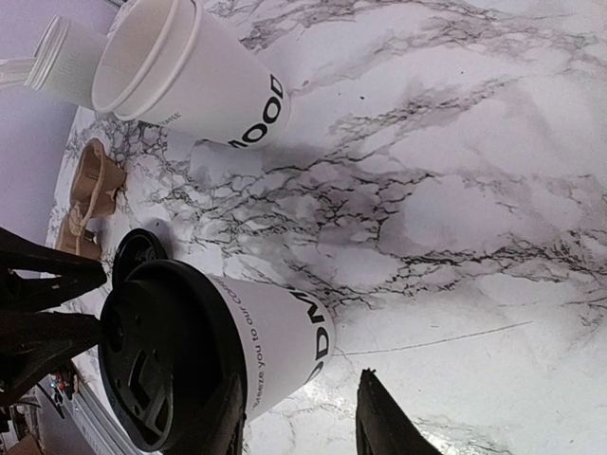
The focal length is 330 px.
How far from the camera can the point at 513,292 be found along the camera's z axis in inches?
5.72

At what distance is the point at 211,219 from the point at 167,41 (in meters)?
0.162

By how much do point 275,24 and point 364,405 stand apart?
307 millimetres

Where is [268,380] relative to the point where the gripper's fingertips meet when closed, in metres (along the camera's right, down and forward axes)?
(-0.012, 0.009, 0.024)

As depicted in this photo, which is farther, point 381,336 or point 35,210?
point 35,210

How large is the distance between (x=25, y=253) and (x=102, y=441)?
1.433 feet

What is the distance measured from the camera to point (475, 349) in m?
0.151

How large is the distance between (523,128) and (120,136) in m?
0.454

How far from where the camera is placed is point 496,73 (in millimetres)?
162

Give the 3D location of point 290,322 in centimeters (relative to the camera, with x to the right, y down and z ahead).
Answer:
(-0.2, 4.4, 14.2)

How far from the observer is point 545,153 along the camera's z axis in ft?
0.469

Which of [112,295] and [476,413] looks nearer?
[112,295]

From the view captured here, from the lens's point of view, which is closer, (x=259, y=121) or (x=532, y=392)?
(x=532, y=392)

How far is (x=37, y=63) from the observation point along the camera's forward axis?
0.271m

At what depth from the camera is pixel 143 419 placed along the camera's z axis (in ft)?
0.337

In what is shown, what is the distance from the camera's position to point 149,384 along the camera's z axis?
10.2 centimetres

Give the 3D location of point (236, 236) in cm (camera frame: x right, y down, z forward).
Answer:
(-4.6, 0.9, 25.3)

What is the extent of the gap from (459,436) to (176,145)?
343 millimetres

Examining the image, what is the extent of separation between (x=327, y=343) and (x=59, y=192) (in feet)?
2.067

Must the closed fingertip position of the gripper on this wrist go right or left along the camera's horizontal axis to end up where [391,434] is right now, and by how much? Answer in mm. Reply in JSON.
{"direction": "right", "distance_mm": 20}

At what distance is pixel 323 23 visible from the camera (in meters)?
0.238

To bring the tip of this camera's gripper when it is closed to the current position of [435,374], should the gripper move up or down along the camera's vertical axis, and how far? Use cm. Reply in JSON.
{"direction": "down", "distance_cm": 3.3}

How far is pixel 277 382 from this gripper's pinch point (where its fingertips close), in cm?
3.3

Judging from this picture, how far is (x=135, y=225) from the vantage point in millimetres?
342

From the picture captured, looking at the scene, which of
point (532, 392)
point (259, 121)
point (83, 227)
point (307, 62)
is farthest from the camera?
point (83, 227)

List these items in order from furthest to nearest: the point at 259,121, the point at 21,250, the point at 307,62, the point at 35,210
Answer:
the point at 35,210, the point at 307,62, the point at 259,121, the point at 21,250

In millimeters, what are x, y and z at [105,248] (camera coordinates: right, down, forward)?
(-249, 31, 379)
